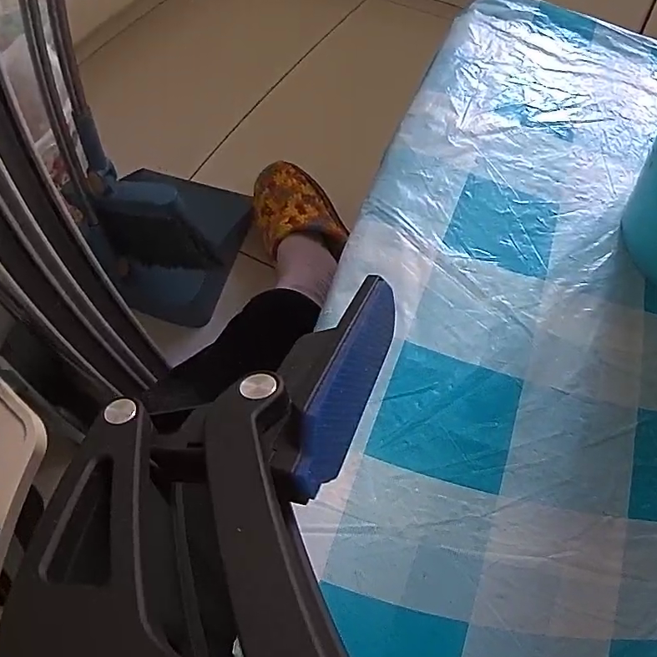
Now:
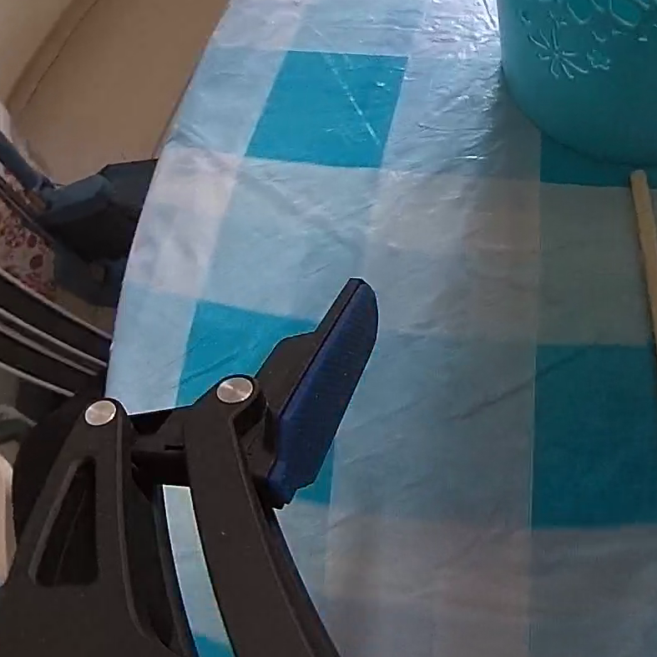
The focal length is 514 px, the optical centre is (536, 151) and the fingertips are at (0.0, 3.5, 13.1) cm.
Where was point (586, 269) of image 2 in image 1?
out of view
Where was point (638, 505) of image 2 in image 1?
out of view
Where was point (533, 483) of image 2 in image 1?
[630, 492]
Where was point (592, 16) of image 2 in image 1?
out of view
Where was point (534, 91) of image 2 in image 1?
[654, 253]
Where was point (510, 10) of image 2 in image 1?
[652, 199]
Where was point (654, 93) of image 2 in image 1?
out of view
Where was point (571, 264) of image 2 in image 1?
out of view
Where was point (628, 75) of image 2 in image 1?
out of view
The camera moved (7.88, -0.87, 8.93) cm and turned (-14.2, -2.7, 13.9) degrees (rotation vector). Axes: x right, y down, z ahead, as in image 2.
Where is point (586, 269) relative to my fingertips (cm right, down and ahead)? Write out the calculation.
Same point in image 1: out of view, so can't triangulate
Depth by eye: about 16.0 cm
Right of the camera = (x - centre x) * depth / focal length = (586 - 536) * 16.0 / 514 = 1.6 cm
Down from the camera = (y - centre y) * depth / focal length = (269 - 151) * 16.0 / 514 = 3.7 cm
Offset = (right, down, depth) - fingertips = (1.6, 3.7, 16.0) - (0.0, 3.5, 13.1) = (1.6, 0.2, 2.9) cm
Would the fingertips close on that exact spot? no
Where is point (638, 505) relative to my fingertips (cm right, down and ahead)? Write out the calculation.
Same point in image 1: out of view, so can't triangulate
Depth by eye: about 11.7 cm
Right of the camera: about 2.8 cm
Down from the camera: about 9.9 cm
Offset = (right, down, depth) - fingertips = (2.8, 9.9, 11.7) - (0.0, 3.5, 13.1) = (2.8, 6.4, -1.4) cm
Would the fingertips close on that exact spot? no
